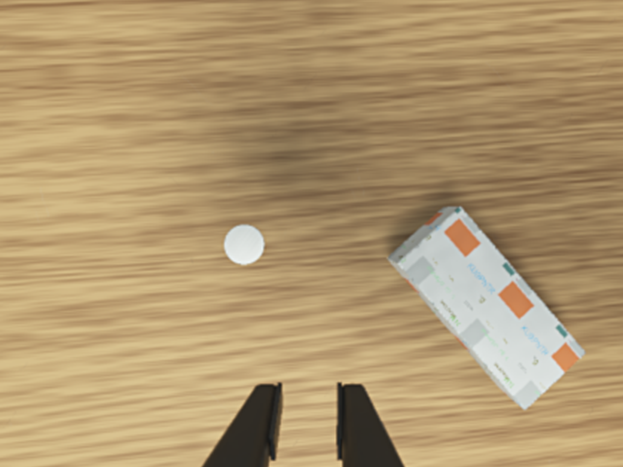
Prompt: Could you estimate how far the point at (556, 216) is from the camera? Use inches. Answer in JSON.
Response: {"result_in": 14.4}

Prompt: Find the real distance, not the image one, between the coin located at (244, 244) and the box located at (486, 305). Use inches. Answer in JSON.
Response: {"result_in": 6.3}

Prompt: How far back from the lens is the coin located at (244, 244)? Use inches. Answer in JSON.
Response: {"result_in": 14.1}

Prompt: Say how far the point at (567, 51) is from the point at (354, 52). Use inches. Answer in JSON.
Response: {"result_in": 5.9}

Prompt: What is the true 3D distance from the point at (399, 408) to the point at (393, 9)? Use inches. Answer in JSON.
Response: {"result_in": 10.7}

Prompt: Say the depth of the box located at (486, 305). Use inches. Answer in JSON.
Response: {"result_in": 12.8}

